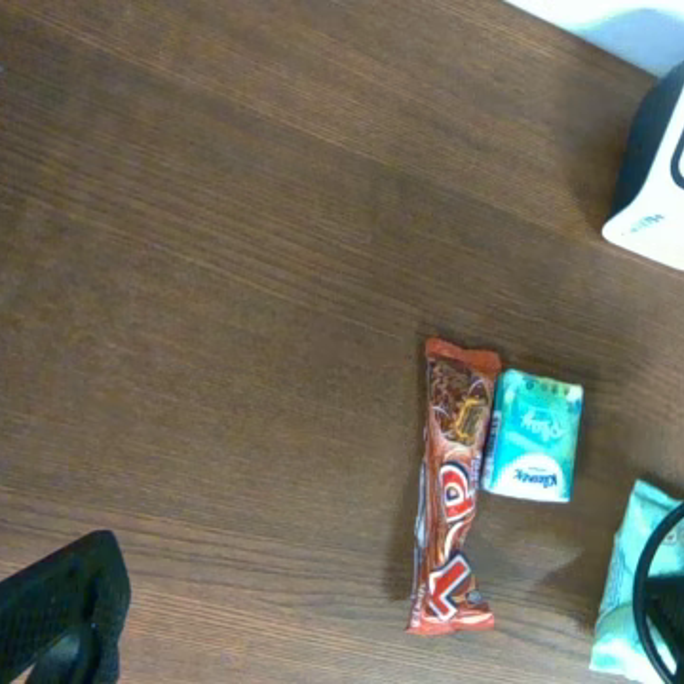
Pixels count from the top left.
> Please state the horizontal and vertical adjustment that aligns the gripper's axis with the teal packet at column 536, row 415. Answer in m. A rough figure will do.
right 0.06, down 0.13
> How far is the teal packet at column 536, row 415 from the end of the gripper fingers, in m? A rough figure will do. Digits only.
0.29
